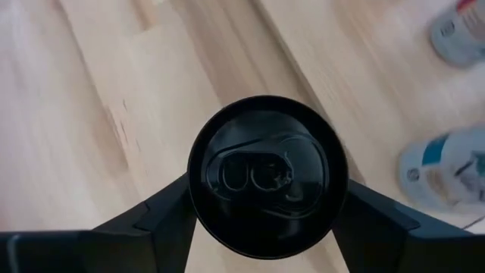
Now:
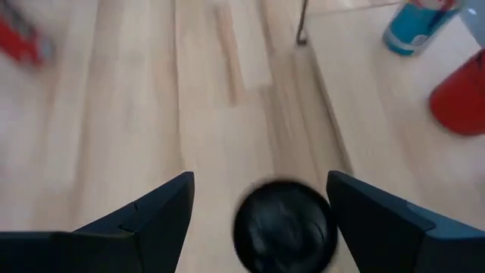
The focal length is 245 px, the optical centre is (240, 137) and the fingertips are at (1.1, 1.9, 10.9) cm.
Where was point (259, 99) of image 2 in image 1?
[175, 13]
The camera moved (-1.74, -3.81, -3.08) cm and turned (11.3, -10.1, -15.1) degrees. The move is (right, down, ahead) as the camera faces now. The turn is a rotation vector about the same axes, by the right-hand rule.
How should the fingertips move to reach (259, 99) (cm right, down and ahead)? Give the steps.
Same point in image 1: (175, 13)
Lens distortion: small
With the camera's turn undone = (175, 13) rotated by (-11.3, 10.1, 15.1) degrees = (247, 64)
Shift in y = 64 − 99 = -35 px
Pixels from centre = 64 − 137 = -73 px
Depth = (focal length × move down − pixels from centre × move ahead) / shift = (245 × (-3.81) − (-73) × (-3.08)) / (-35) = (-933.45 − 224.84) / (-35) = -1158.29 / (-35) = 33.1 cm
Right of the camera = (x − centre x) × depth / focal length = (259 − 240) × 33.1 / 245 = 2.6 cm
Down from the camera = (y − centre y) × depth / focal length = (99 − 137) × 33.1 / 245 = -5.1 cm
From the fingertips = (right, down, depth) − fingertips = (2.6, -5.1, 33.1) − (1.1, 1.9, 10.9) = (1.5, -7.0, 22.2) cm
Is that point where the fingertips would close? no
